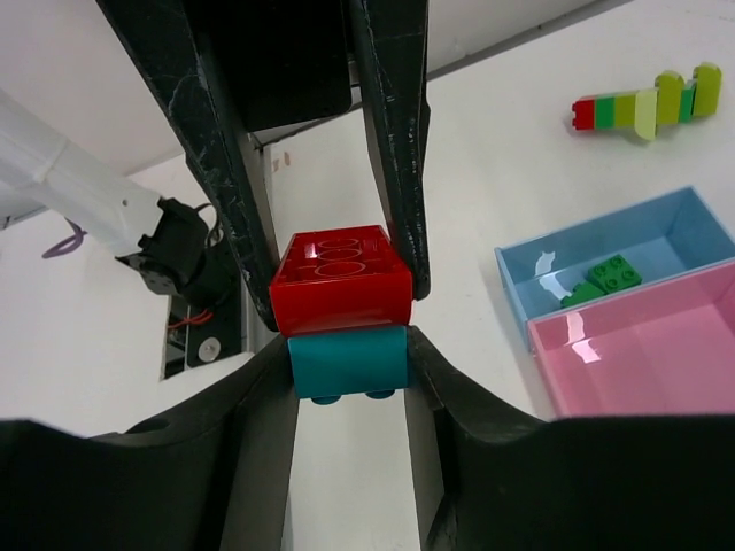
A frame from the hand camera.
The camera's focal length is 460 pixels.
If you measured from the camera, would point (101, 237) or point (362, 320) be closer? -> Point (362, 320).
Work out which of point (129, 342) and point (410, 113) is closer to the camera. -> Point (410, 113).
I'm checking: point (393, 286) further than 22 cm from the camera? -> No.
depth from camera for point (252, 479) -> 8.1 cm.
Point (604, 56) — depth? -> 55.7 cm.
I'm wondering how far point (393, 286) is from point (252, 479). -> 5.1 cm.
